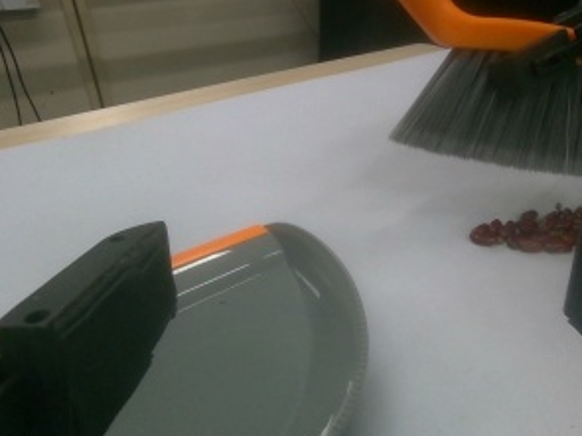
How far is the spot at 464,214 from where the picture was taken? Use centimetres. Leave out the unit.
28.0
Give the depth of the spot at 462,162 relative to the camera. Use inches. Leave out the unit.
13.3
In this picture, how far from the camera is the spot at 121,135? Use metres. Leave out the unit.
0.374
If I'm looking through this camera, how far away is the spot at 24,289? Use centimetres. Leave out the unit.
23.0
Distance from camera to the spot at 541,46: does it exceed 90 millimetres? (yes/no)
Yes.
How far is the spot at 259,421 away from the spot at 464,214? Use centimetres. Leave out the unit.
19.0
